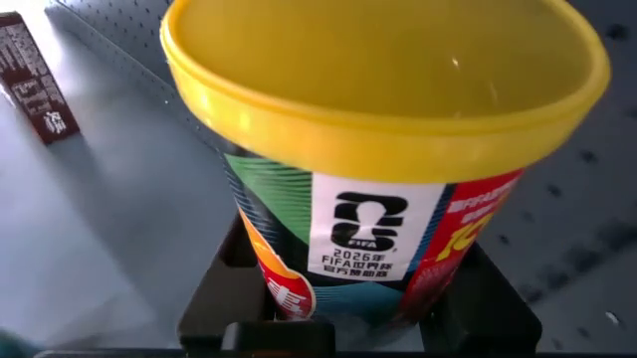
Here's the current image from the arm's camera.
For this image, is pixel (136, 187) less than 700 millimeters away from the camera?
Yes.
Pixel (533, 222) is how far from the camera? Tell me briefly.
210 millimeters from the camera.
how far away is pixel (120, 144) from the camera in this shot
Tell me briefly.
Estimated at 439 millimeters.
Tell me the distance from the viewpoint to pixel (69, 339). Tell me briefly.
Roughly 272 millimeters from the viewpoint.
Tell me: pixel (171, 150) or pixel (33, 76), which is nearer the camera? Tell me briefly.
Pixel (33, 76), by the look of it.
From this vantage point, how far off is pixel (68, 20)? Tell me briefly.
Maybe 564 millimeters.
